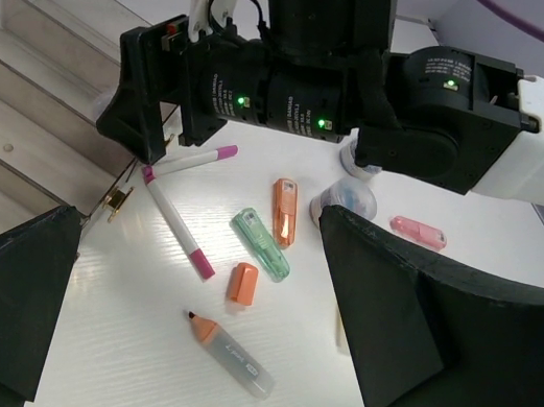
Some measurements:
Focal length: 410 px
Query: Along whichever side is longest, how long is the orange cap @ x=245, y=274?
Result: Probably 41 mm.
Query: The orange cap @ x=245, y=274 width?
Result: 26 mm, roughly.
